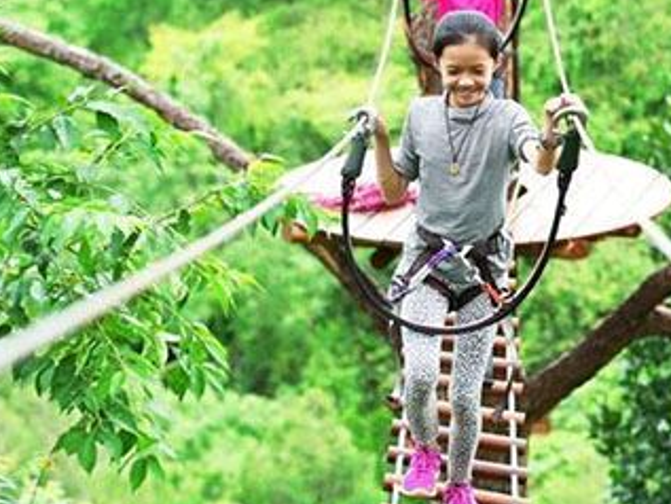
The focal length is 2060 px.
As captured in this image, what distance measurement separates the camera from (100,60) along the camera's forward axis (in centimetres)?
554

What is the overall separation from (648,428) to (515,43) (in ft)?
9.95

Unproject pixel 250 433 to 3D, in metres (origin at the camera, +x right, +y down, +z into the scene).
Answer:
(-0.54, 1.16, 13.29)

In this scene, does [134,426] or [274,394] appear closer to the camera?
[134,426]

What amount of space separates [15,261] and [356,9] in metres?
13.9

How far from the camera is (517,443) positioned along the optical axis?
4.10m

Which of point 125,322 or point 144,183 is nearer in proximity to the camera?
point 125,322

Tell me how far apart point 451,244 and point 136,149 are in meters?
0.55

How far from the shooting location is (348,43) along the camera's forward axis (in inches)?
642

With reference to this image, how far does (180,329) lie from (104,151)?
12.3 inches

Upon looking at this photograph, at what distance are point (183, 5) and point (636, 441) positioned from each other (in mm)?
10821

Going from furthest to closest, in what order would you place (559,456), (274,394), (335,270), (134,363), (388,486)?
(274,394) > (559,456) > (335,270) > (388,486) > (134,363)

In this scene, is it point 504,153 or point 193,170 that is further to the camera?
point 193,170

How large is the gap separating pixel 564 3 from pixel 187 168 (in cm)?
294

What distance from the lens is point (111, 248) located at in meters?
3.21

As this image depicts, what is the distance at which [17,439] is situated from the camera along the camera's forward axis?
11.6m

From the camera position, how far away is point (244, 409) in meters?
13.3

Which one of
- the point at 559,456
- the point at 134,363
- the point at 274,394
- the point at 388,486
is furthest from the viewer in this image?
the point at 274,394

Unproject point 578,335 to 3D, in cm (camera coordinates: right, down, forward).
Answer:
(142, 49, 1201)

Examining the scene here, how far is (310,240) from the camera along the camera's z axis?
452 cm

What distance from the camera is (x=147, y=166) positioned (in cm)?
1323

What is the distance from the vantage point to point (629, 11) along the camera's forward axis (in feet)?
47.2

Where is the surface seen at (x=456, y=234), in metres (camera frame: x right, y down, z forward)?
(0.20, -0.03, 3.49)
